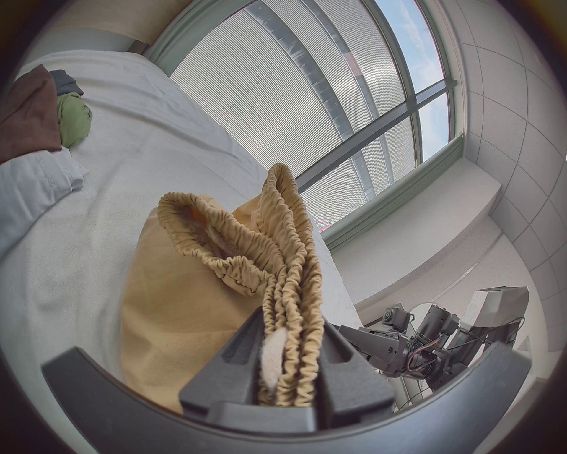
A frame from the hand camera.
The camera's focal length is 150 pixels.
Query: Tell me how far it is between pixel 333,238 and pixel 403,171. (Unit: m)
Result: distance from pixel 333,238 to pixel 403,171 is roughly 1.25m
Query: Depth reading at pixel 195,156, in m?
Result: Pixel 195,156 lies at roughly 0.39m from the camera.
Query: What is the depth value of pixel 333,238, in m?
Result: The estimated depth of pixel 333,238 from the camera is 1.84m.
Query: Guess how far pixel 407,120 is from the lens. (Unit: m)
Result: Pixel 407,120 appears at a camera distance of 1.11m.
Query: Estimate, in the real 3D scene, the distance from pixel 371,108 to pixel 376,157. (Unit: m)
Result: The distance separating pixel 371,108 and pixel 376,157 is roughly 0.49m.
Query: Give me the depth of pixel 371,108. (Unit: m)
Result: From the viewpoint of this photo, pixel 371,108 is 1.07m away.
